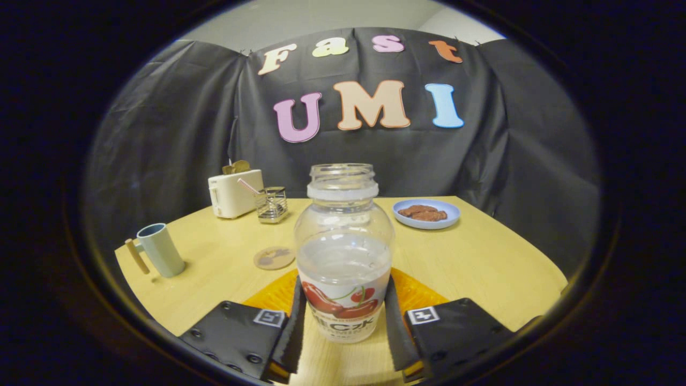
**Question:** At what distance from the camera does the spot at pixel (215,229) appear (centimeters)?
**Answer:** Approx. 42.7 cm.

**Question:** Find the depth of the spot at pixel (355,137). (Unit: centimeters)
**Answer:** Approx. 80.7 cm.

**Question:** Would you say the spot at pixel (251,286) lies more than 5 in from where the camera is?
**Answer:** Yep.

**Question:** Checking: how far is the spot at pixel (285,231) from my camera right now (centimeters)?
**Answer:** Approx. 41.2 cm.

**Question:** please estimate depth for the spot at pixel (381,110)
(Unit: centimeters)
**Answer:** Approx. 73.3 cm.

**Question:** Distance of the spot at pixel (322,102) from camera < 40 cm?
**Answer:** Nope.

